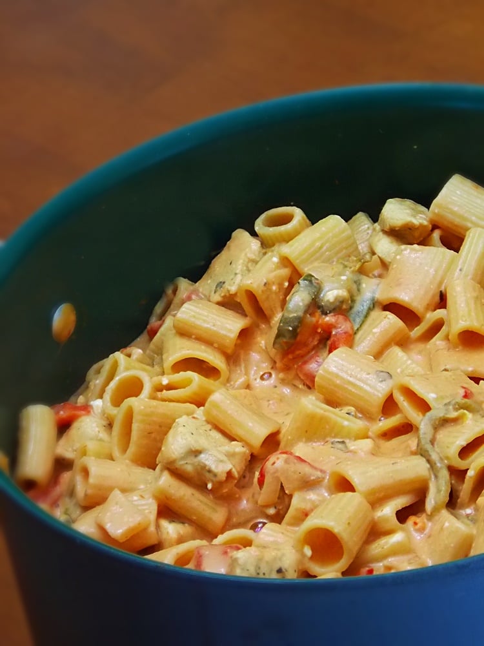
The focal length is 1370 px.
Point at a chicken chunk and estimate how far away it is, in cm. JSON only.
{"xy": [230, 268], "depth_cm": 59.4}
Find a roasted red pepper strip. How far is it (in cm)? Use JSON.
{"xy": [319, 333], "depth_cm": 56.3}
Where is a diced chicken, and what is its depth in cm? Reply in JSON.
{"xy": [202, 453], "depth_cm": 51.3}
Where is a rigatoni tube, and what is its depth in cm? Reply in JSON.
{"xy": [333, 533], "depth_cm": 47.1}
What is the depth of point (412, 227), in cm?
58.8
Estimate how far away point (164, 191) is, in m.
0.598
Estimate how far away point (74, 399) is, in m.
0.587
